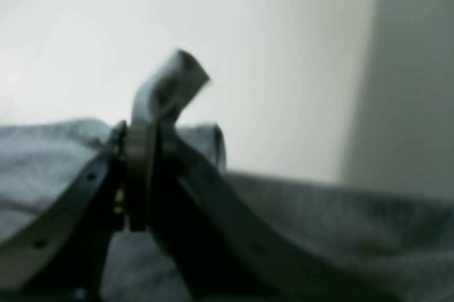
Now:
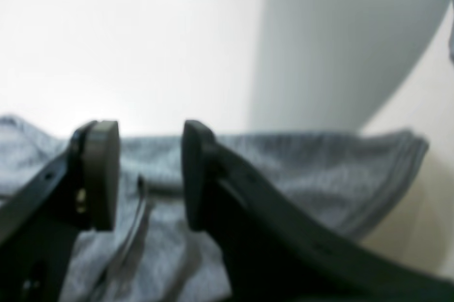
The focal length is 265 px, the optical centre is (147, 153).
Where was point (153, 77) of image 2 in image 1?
[218, 99]
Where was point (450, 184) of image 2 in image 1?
out of view
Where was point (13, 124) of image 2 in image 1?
[58, 134]
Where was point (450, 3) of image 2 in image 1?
out of view
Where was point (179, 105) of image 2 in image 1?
[248, 137]
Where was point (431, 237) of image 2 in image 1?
out of view
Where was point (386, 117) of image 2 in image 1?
out of view
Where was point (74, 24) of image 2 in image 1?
[130, 27]
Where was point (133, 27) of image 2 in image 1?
[198, 36]
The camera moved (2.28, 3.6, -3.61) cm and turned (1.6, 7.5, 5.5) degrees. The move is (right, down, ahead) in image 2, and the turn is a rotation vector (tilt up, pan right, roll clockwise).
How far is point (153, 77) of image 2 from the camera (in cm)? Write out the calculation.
Match in image 1: (218, 99)
Lens distortion: small
Without the rotation = (218, 99) rotated by (-1.6, -7.5, -5.5) degrees = (177, 103)
Shift in y = 103 − 77 = 26 px
Pixels from centre = 103 − 153 = -50 px
Depth = (focal length × move down − pixels from centre × move ahead) ÷ shift = (265 × 3.6 − (-50) × (-3.61)) ÷ 26 = (954 − 180.5) ÷ 26 = 773.5 ÷ 26 = 29.8 cm
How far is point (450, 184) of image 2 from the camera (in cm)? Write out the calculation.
Match in image 1: out of view, so can't triangulate
Depth by eye ≈ 18.6 cm
